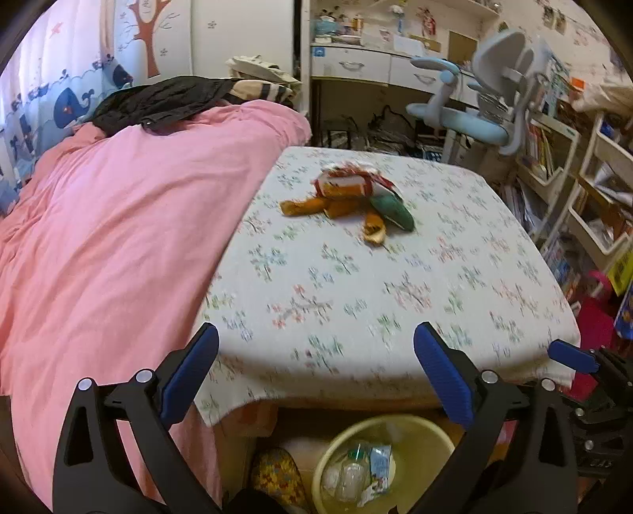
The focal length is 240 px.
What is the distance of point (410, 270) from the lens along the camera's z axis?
263 millimetres

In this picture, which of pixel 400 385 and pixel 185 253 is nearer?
pixel 400 385

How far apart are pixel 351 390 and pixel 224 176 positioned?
1.105ft

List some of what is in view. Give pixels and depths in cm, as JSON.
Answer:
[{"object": "floral-clothed worktop", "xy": [356, 285], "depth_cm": 24.4}]

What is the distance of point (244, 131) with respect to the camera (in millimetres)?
506

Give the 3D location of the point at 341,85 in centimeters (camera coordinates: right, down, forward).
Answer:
(18.7, -122.7, 142.0)

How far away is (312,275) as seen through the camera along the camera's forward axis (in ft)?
0.825

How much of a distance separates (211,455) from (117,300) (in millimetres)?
183

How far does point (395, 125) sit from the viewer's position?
1506mm

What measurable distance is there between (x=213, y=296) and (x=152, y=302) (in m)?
0.062

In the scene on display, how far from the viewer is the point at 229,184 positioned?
34.5 cm

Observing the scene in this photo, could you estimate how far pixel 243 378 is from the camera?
0.211m

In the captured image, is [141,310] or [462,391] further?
[141,310]

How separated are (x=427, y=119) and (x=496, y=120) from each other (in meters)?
0.275

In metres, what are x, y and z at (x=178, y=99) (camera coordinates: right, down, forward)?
(-0.454, -0.524, 0.591)

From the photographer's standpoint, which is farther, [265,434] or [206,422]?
[265,434]

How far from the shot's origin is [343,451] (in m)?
0.389

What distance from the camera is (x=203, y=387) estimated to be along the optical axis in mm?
183
